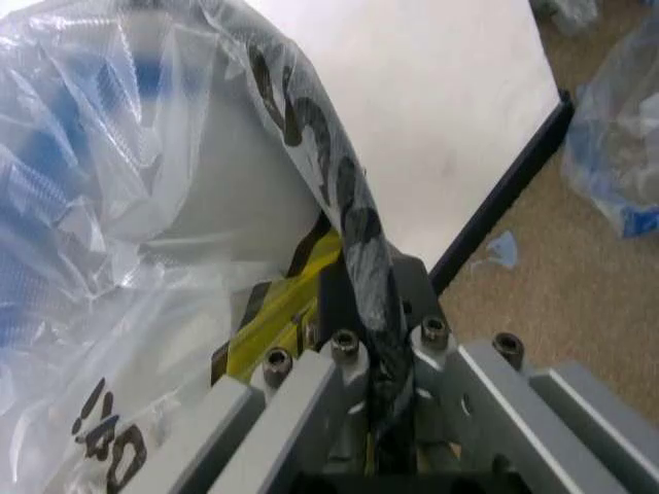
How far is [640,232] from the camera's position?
0.409m

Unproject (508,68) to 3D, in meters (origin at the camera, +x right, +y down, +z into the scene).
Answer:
(0.251, -0.187, 0.453)

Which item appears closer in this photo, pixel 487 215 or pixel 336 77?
pixel 336 77

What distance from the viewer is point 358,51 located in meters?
0.376

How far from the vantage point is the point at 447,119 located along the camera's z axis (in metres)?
0.454

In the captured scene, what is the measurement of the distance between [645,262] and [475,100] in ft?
0.864

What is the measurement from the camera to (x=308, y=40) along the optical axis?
0.353 meters

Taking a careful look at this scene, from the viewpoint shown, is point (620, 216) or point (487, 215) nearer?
point (620, 216)

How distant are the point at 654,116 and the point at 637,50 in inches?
3.63

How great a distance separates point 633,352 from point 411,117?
347 mm

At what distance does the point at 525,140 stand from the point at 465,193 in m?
0.113

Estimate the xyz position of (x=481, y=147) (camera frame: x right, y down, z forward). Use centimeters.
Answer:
(23.4, -11.5, 49.8)

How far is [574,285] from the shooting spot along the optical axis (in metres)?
0.467

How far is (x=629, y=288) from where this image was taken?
423 millimetres

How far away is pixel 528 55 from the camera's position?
0.456 m

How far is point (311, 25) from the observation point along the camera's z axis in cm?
34.8

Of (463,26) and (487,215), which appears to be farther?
(487,215)
